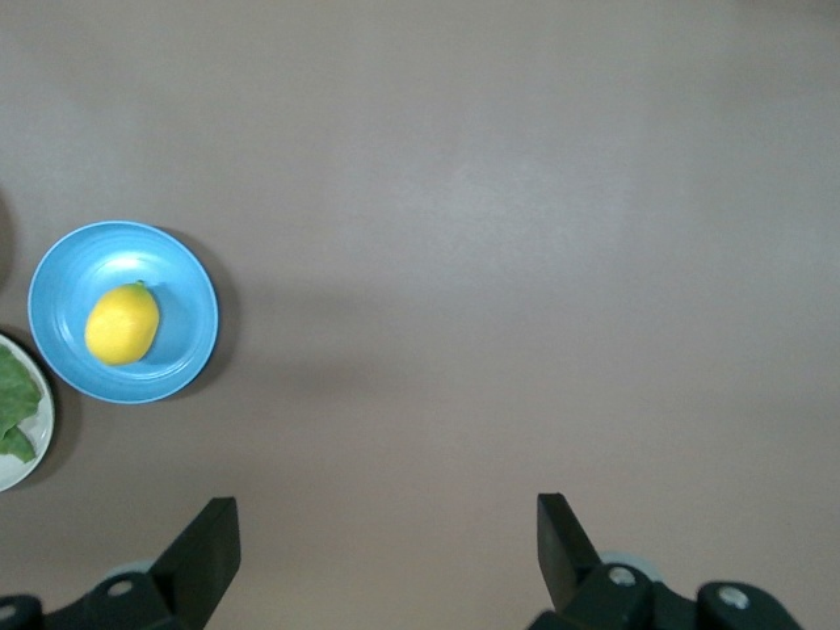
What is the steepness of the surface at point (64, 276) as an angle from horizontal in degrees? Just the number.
21

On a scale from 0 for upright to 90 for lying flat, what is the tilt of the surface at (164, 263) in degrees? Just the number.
85

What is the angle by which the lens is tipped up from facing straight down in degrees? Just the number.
7

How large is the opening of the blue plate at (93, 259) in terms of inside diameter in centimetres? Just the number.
19

